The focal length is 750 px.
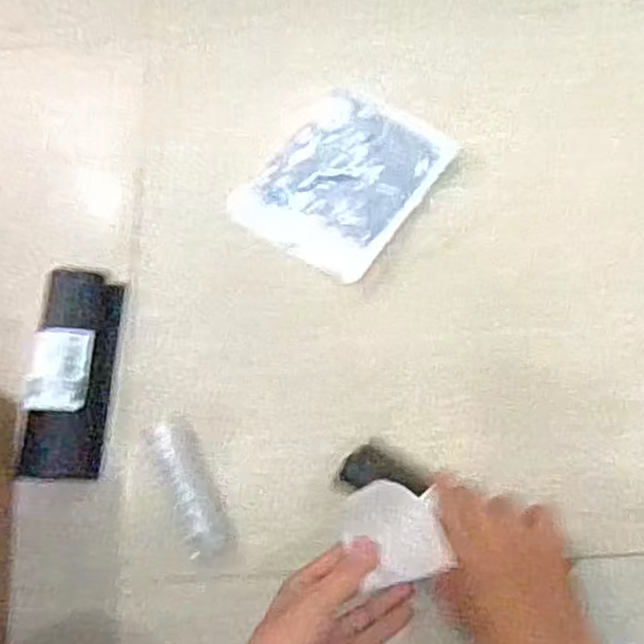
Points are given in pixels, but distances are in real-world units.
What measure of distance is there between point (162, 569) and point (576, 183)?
566 mm

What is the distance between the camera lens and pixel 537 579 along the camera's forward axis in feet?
1.669

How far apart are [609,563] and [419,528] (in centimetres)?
25.4

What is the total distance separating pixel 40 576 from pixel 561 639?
1.488 feet

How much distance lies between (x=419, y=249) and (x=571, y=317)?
16.8 cm

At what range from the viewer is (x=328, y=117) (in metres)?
0.798

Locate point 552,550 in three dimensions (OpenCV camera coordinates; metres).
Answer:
(0.171, 0.169, 0.522)

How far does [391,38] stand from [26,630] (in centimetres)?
73.7

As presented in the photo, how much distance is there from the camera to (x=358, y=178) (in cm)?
76.6

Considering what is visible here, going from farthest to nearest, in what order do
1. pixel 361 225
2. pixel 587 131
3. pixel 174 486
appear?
pixel 587 131, pixel 361 225, pixel 174 486

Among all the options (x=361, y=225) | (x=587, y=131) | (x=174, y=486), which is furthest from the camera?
(x=587, y=131)

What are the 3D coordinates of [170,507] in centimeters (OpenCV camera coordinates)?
(-13.1, 16.6, 66.2)

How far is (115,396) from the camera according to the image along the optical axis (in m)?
0.728

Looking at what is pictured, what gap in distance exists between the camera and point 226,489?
2.203ft

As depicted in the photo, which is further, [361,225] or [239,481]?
[361,225]

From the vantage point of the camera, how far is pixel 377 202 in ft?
2.487

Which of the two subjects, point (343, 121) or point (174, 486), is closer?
point (174, 486)

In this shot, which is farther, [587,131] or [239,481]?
[587,131]

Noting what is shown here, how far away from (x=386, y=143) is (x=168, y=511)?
42.1 centimetres

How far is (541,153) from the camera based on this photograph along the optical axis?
80.9 cm

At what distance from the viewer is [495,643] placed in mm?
500

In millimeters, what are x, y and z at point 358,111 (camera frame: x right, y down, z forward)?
(43, -215, 802)

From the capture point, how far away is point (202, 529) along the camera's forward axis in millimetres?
656
